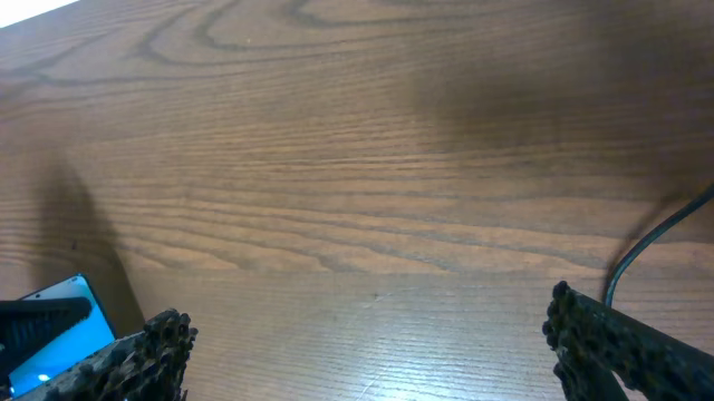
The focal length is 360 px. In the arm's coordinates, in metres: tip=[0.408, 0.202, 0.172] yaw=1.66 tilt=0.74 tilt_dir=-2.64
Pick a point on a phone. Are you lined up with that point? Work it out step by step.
Phone: pixel (90, 335)
Going straight down, the gripper lands at: (441, 302)
Gap right in the picture ≈ -0.305 m
Gap up in the picture ≈ -0.034 m
Picture right, in the arm's axes = (cos(yaw), sin(yaw)) = (cos(1.66), sin(1.66)) = (-0.089, 0.996)
Picture up, in the arm's axes = (-sin(yaw), cos(yaw)) = (-0.996, -0.089)
Move = gap right × picture right + gap up × picture up = -0.305 × (-0.089, 0.996) + (-0.034) × (-0.996, -0.089) = (0.061, -0.301) m
New position = tip + move = (0.408, 0.202) + (0.061, -0.301) = (0.469, -0.099) m
Length of the move = √(0.061² + (-0.301)²) = 0.307 m
Lined up (within 0.02 m)? 0.307 ≥ 0.02, so no
